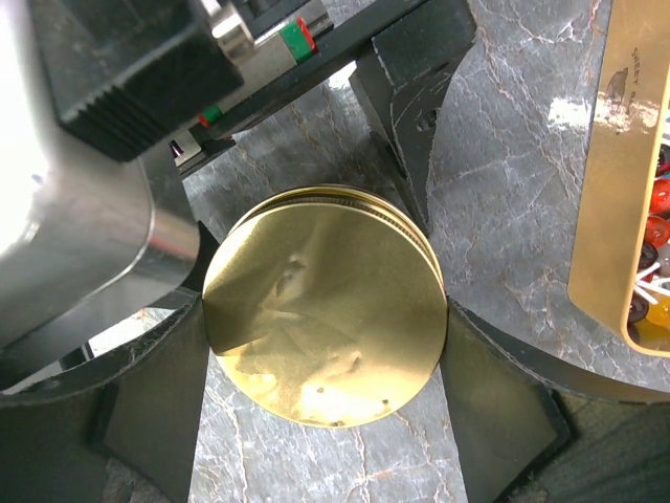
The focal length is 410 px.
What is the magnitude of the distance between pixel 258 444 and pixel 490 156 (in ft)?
0.656

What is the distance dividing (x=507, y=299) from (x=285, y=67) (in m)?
0.163

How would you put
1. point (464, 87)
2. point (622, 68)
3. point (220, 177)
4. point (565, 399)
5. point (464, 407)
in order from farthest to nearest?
1. point (220, 177)
2. point (464, 87)
3. point (622, 68)
4. point (464, 407)
5. point (565, 399)

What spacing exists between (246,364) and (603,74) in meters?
0.189

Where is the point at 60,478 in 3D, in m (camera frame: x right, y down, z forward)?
(-0.042, 0.035, 0.062)

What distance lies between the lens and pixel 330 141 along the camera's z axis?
0.655 ft

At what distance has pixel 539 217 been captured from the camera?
0.192 m

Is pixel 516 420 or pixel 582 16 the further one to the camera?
pixel 582 16

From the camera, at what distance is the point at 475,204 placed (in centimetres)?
19.5

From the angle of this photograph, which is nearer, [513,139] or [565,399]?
[565,399]

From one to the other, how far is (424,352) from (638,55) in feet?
0.443

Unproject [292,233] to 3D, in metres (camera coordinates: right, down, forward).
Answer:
(-0.012, -0.006, 0.121)

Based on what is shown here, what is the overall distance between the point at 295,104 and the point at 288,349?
0.122 m

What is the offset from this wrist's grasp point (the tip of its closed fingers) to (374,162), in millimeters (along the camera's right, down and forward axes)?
(22, -64, 50)

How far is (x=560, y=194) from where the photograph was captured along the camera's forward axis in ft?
0.621

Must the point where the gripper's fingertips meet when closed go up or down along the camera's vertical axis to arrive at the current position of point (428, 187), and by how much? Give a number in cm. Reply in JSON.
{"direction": "up", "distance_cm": 5.2}

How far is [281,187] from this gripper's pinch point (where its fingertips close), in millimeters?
83

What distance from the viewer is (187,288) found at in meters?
0.153

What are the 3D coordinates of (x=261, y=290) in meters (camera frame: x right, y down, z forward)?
(-0.023, 0.012, 0.128)

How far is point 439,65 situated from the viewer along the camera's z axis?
0.086m

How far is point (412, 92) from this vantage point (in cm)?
10.2

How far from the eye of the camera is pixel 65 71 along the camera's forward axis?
37 mm

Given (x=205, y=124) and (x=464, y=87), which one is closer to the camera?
(x=205, y=124)

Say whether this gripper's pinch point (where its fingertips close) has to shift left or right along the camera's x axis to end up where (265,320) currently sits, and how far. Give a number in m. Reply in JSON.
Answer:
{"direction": "left", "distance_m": 0.020}

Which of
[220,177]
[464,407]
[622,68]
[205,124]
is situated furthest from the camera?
[220,177]

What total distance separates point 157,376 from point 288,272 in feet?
0.154

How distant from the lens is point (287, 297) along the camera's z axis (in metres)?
0.128
